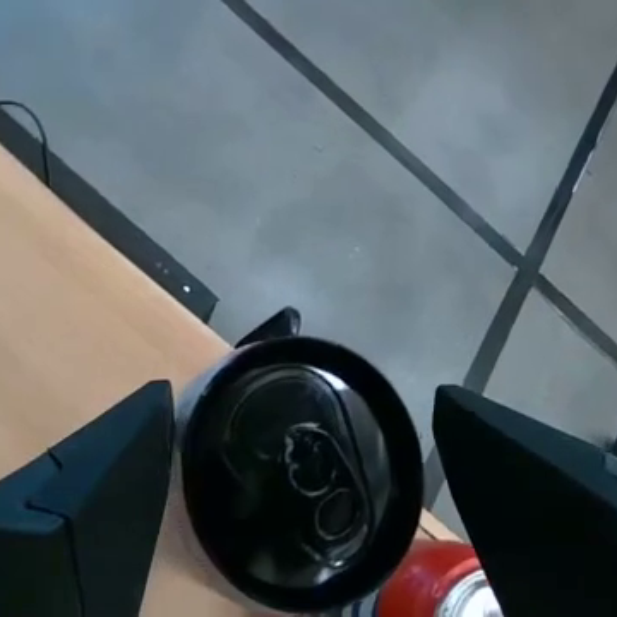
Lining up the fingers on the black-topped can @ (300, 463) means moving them 0.4cm to the left and 1.2cm down.
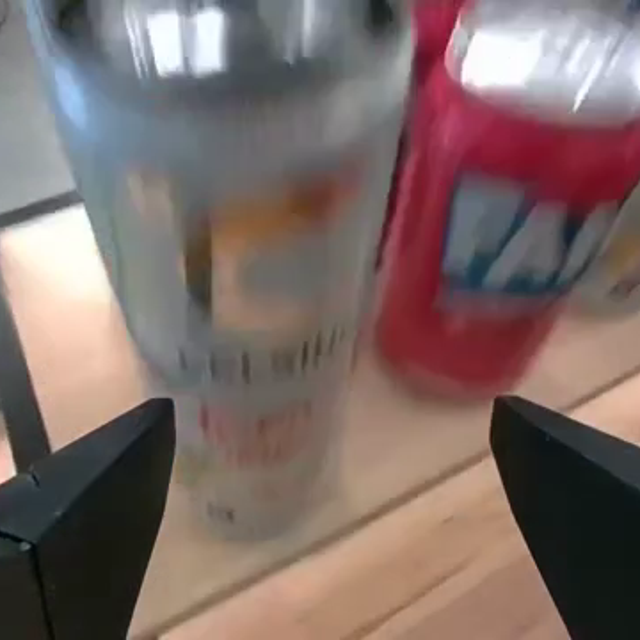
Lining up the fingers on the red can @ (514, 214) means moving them 4.7cm to the right and 3.2cm up.
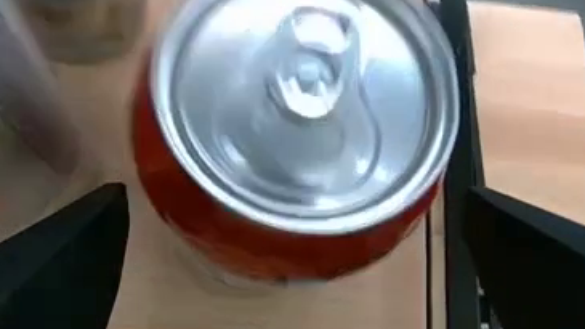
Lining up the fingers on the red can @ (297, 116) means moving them 0.4cm to the left and 2.3cm up.
